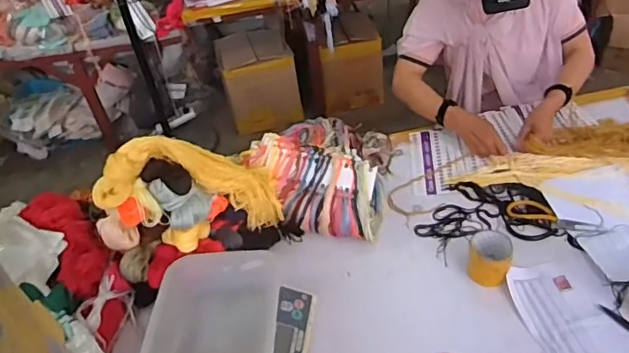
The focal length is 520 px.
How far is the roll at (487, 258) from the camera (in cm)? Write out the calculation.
Edges: (490, 230), (490, 287)
True size ≈ 11.2 cm
Size in pixels = 287 - 230 = 57 px
Depth = focal length * true size / size in pixels = 520 * 11.2 / 57 = 102.2 cm
